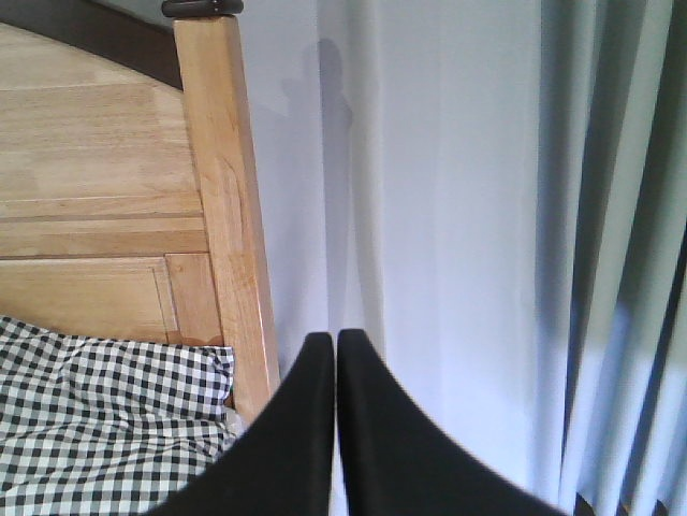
Q1. Tell me which of pixel (607, 447) and pixel (243, 41) is more distant from the lens.
A1. Seen from the camera, of pixel (607, 447) and pixel (243, 41) the further one is pixel (607, 447).

Q2. Please report the distance between the lens and pixel (296, 34). In m, please. Roughly is fine.
A2. Pixel (296, 34) lies at roughly 0.74 m from the camera.

Q3. Compute the depth of pixel (561, 205) in camera coordinates. In m, please. Roughly is fine.
A3. Pixel (561, 205) sits 0.84 m from the camera.

Q4. Please identify which of pixel (17, 174) and pixel (649, 221) is nearest the camera.
A4. Of pixel (17, 174) and pixel (649, 221), the shallower in depth is pixel (17, 174).

Q5. Pixel (229, 264) is how far from the camera? In m, please. Roughly is fine.
A5. From where the picture was taken, pixel (229, 264) is about 0.72 m away.

